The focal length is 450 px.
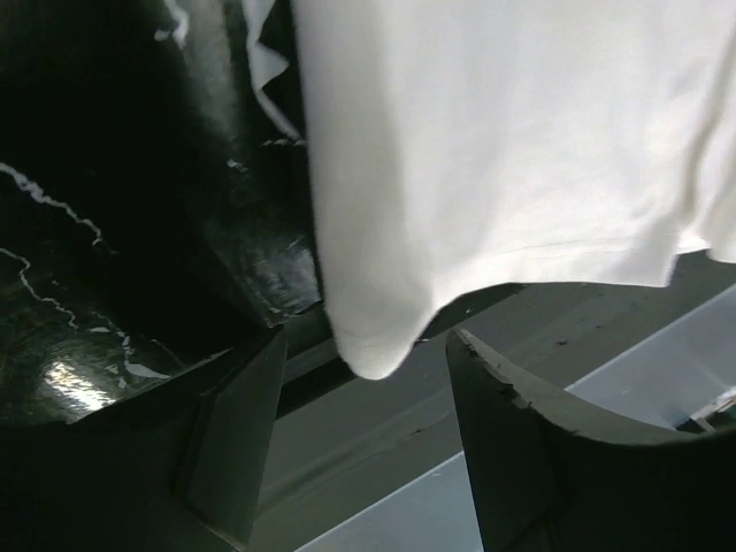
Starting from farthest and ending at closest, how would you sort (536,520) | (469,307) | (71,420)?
(469,307) → (71,420) → (536,520)

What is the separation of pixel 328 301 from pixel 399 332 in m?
0.03

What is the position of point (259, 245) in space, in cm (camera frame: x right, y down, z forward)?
(-2.7, -0.8, 10.9)

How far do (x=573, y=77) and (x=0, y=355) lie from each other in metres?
0.15

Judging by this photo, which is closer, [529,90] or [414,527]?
[529,90]

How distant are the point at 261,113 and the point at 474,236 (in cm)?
8.0

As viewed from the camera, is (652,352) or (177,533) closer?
(177,533)

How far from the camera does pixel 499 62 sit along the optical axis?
0.11m

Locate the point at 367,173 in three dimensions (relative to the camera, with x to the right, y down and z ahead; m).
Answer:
(-0.001, -0.026, 0.109)

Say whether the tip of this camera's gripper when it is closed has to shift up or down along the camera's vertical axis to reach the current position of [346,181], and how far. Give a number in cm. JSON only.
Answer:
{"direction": "up", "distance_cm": 4.3}

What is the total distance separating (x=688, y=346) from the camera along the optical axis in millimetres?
344

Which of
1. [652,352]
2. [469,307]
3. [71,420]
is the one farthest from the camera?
[652,352]

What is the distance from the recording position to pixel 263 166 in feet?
0.32

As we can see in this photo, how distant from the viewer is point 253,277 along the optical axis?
0.11 m

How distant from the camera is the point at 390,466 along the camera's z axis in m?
0.22

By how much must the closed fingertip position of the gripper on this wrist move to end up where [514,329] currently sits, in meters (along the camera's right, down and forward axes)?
(0.065, 0.002, 0.046)

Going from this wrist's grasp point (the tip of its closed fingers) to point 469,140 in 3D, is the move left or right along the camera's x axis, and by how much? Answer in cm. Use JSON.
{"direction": "right", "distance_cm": 2.8}

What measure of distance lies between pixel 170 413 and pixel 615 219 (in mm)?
166

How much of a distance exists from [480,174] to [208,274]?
7.9 cm

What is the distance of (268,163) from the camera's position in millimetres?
96

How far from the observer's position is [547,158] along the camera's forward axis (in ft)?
0.45

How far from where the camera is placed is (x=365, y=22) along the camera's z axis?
0.09 metres

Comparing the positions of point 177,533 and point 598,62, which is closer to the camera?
point 177,533

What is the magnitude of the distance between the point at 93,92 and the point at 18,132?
0.01 metres

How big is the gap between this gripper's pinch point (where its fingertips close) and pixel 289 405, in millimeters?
37

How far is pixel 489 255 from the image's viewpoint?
0.15m

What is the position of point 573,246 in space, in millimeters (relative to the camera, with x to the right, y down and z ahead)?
(78, -13, 170)
